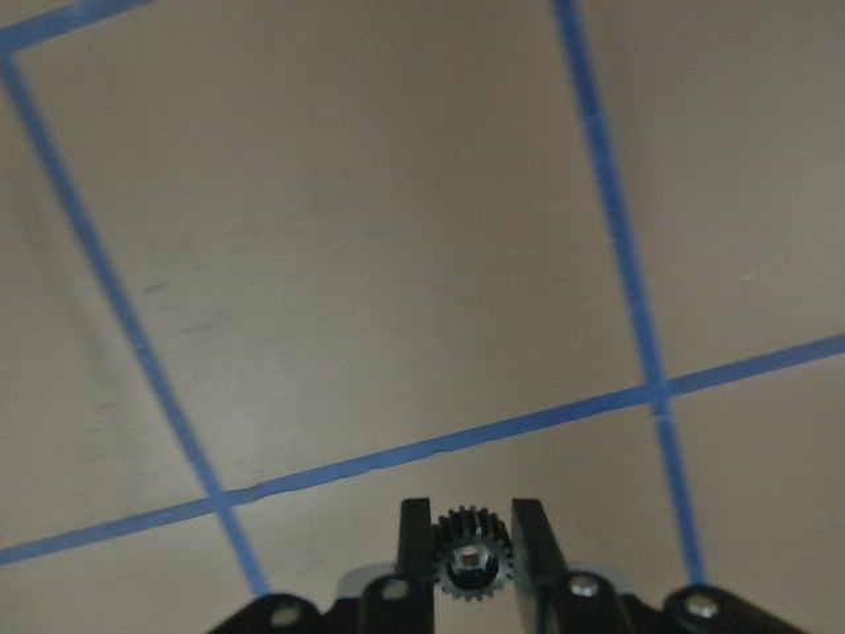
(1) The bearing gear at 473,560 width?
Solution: Best guess: 1.6 cm.
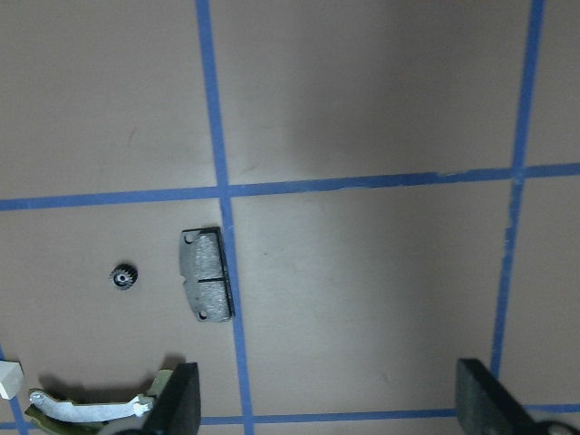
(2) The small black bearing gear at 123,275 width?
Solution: Best guess: 2.6 cm.
